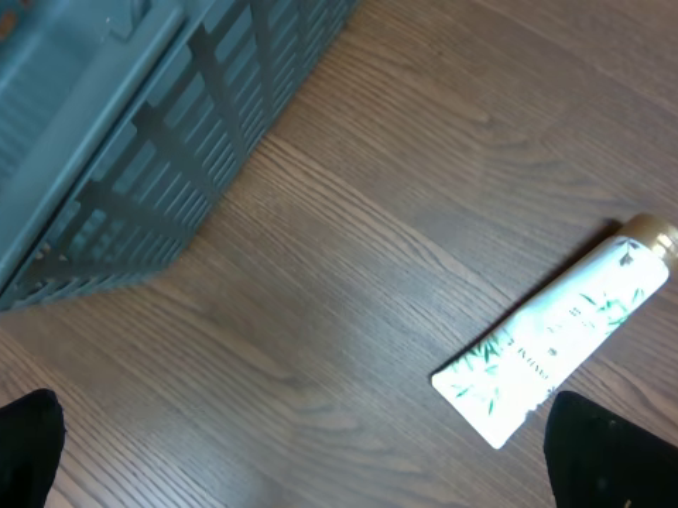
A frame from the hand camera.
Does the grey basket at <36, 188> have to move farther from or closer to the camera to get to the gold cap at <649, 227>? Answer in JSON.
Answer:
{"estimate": "farther"}
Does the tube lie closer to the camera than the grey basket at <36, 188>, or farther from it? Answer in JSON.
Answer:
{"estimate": "farther"}
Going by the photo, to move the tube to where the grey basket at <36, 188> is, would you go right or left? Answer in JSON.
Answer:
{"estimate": "left"}
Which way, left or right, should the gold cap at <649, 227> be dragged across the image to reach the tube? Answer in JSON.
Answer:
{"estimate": "left"}
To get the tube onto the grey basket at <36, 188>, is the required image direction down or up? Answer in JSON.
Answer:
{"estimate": "up"}
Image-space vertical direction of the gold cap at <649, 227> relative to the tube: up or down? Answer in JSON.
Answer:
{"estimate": "up"}
